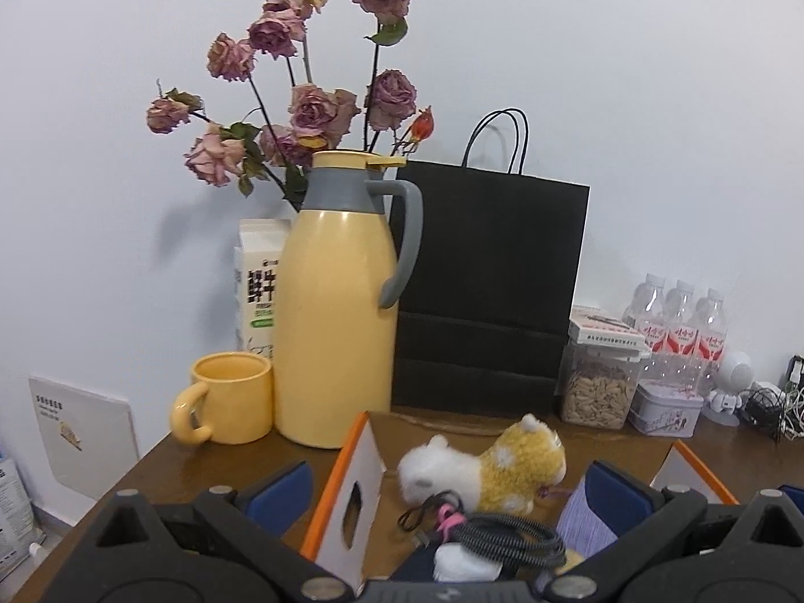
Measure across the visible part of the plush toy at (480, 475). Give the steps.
Physical size ≈ 13.3 cm
Edge pixels: (402, 493), (564, 456)
Size in the image = √((564 - 402)² + (493 - 456)²) = 166 px
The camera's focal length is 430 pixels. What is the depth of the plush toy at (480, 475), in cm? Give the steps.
Distance = focal length × physical size / size in the image = 430 × 13.3 / 166 = 34.5 cm
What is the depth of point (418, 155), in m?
0.59
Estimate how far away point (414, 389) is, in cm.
58.4
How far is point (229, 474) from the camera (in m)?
0.37
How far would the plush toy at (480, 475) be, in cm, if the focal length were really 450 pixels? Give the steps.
Distance = focal length × physical size / size in the image = 450 × 13.3 / 166 = 36.1 cm
